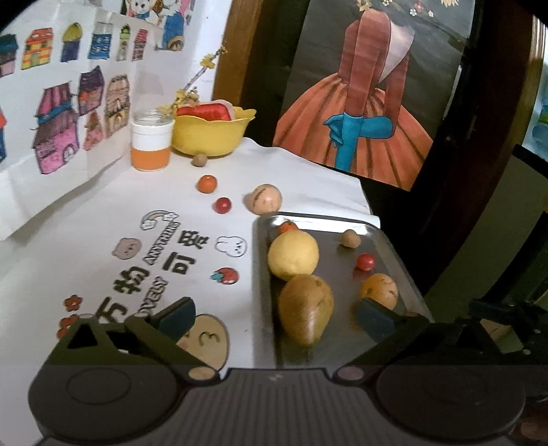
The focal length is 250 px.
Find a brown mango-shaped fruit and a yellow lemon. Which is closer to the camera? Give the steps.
Brown mango-shaped fruit: at (304, 308), depth ≈ 21.0 cm
Yellow lemon: at (293, 254), depth ≈ 26.5 cm
Comparison: 21.0 < 26.5
Closer to the camera: brown mango-shaped fruit
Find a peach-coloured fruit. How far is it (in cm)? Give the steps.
Pixel: (262, 198)
Opposite edges: (249, 202), (281, 195)
Apparent size = sqrt((281 - 249)^2 + (202 - 195)^2) = 33 px
True size ≈ 4.9 cm
Distance from the camera = focal length * true size / apparent size = 250 * 4.9 / 33 = 37.1 cm
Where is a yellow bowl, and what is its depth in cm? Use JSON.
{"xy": [209, 137], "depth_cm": 45.8}
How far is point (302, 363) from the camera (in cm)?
21.1
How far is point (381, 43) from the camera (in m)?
0.614
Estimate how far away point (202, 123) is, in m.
0.426
